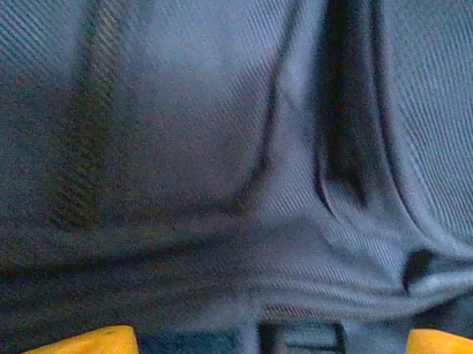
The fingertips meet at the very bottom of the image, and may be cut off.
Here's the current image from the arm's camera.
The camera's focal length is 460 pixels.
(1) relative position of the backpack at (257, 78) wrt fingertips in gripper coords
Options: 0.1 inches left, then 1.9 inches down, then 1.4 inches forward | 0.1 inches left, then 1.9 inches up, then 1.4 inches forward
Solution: 0.1 inches left, then 1.9 inches up, then 1.4 inches forward
